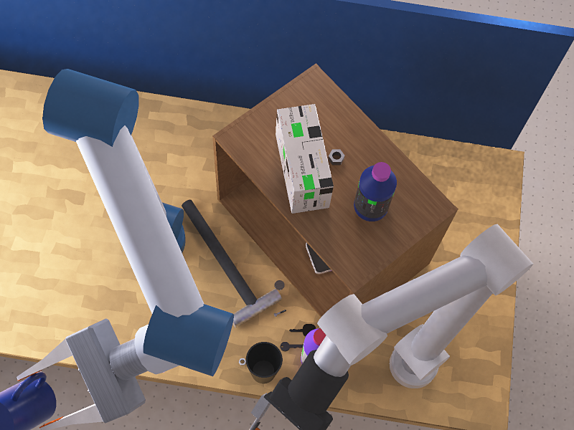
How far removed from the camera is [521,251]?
1324 millimetres

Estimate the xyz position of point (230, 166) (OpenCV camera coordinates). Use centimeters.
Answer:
(-11.4, -9.8, 182.9)

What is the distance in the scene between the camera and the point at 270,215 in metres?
1.922

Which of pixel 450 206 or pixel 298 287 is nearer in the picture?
pixel 450 206

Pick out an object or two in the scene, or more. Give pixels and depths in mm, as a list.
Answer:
- bottle (374, 192): 1525 mm
- nut (336, 153): 1665 mm

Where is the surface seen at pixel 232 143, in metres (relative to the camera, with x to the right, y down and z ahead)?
(-0.101, -0.132, 1.674)

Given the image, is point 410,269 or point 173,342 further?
point 410,269

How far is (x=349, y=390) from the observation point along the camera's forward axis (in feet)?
5.869

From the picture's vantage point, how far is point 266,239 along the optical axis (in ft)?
6.233

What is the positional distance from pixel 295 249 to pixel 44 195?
0.547m

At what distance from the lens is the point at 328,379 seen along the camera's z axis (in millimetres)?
1350

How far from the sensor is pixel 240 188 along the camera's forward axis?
1.944 meters

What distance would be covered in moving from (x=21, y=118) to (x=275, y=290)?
2.264 feet

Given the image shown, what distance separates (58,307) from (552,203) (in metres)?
1.559

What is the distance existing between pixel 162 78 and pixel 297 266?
0.611 metres

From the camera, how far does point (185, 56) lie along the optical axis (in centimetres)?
206.4

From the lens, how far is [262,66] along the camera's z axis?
2049mm

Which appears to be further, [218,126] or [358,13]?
[218,126]
